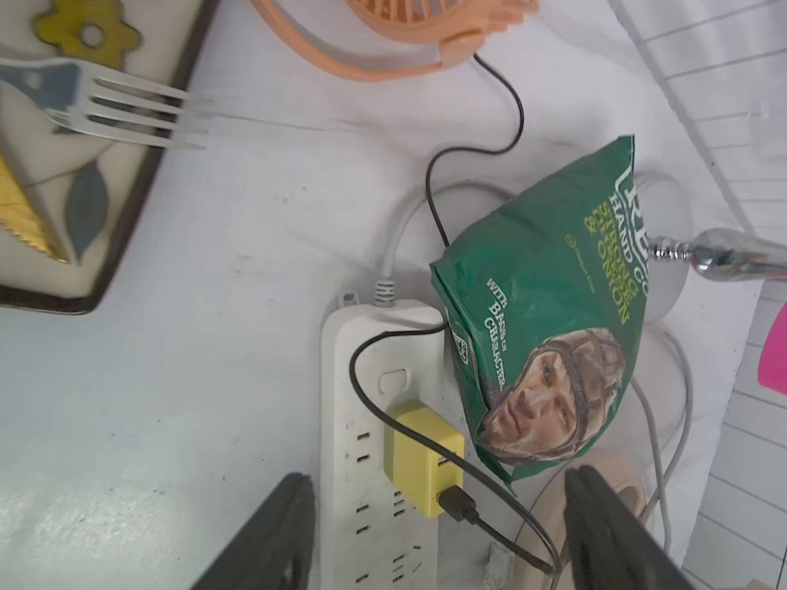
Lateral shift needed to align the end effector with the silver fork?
My estimate is 13.3 centimetres to the left.
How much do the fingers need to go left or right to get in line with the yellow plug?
Something like 0.5 centimetres to the right.
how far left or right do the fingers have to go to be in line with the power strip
Estimate: 2.2 centimetres to the left.
